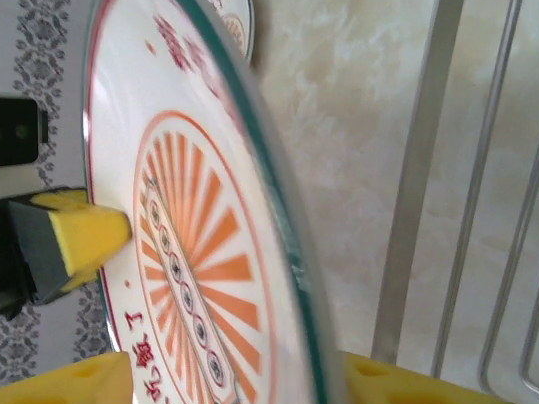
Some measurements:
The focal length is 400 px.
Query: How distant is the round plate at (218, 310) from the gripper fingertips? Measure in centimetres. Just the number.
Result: 3.1
